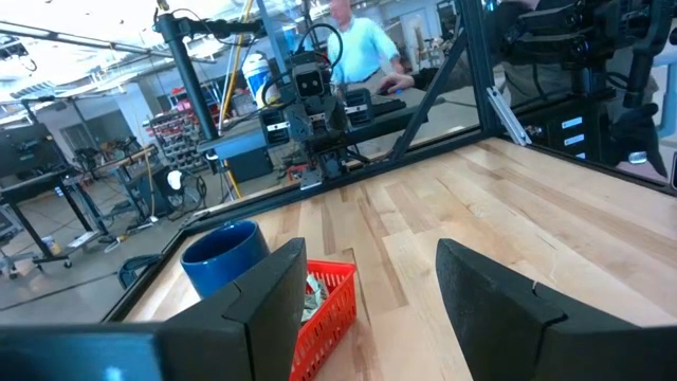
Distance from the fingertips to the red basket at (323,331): 24.0 centimetres.
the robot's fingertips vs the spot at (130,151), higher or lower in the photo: Lower.
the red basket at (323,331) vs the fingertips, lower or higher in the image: Lower.
